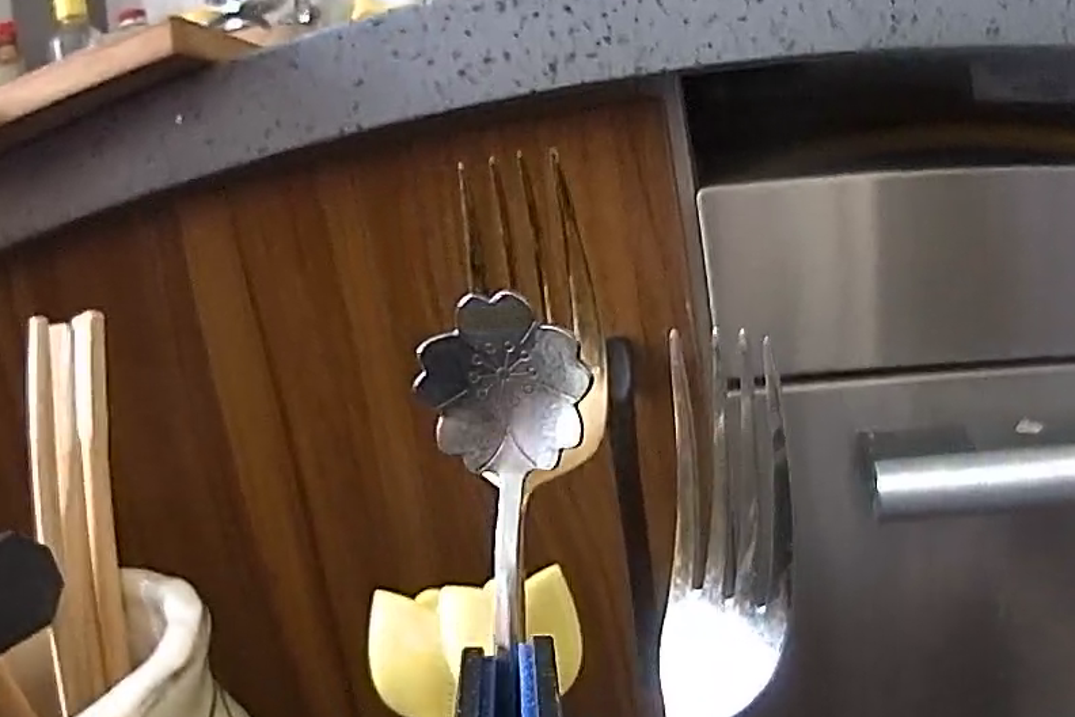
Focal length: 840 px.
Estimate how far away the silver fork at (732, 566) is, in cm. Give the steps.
Physical size: about 2.0 cm
Opposite edges: (673, 564), (791, 569)
Size in the image = sqrt((791 - 673)^2 + (569 - 564)^2) = 118 px
Distance = focal length * physical size / size in the image = 840 * 2.0 / 118 = 14.2 cm
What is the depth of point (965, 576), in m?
0.312
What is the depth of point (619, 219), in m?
0.301
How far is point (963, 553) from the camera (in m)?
0.309
